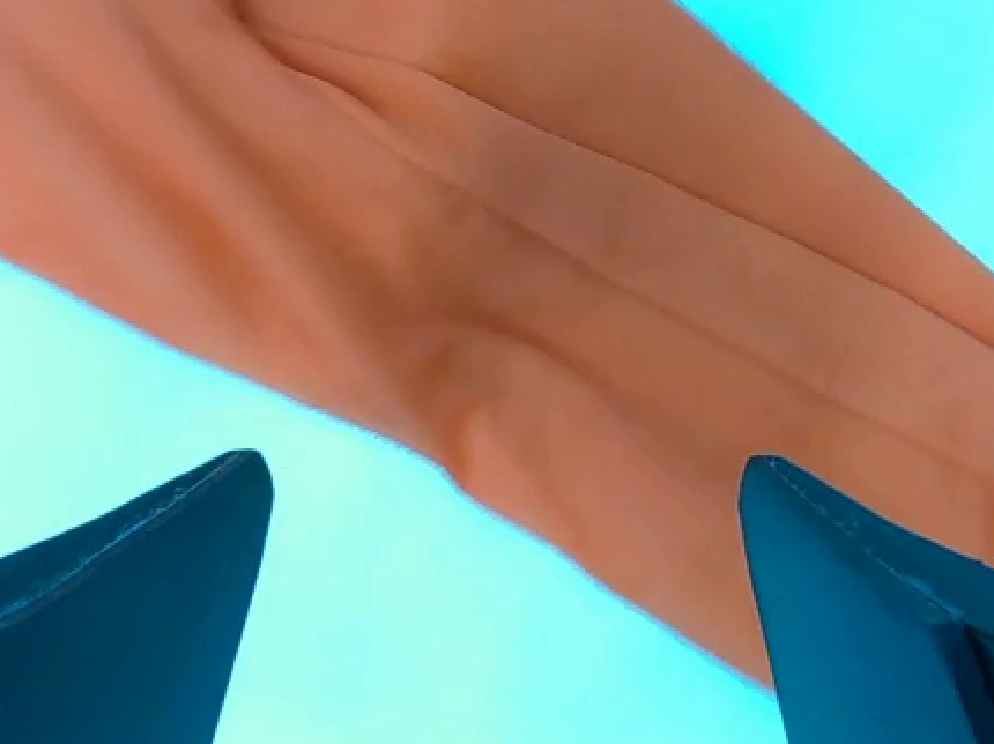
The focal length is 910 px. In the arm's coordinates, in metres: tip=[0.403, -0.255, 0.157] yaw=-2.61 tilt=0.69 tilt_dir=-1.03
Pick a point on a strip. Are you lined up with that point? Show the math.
Strip: pixel (502, 195)
Spot straight below the gripper: (525, 347)
Gap right in the picture ≈ -0.007 m
Gap up in the picture ≈ 0.045 m
Picture right, in the arm's axes = (cos(yaw), sin(yaw)) = (cos(-2.61), sin(-2.61)) = (-0.862, -0.507)
Picture up, in the arm's axes = (-sin(yaw), cos(yaw)) = (0.507, -0.862)
Move = gap right × picture right + gap up × picture up = -0.007 × (-0.862, -0.507) + 0.045 × (0.507, -0.862) = (0.029, -0.035) m
New position = tip + move = (0.403, -0.255) + (0.029, -0.035) = (0.432, -0.290) m
Distance to move = √(0.029² + (-0.035)²) = 0.045 m
Lined up (within 0.02 m)? 0.045 ≥ 0.02, so no
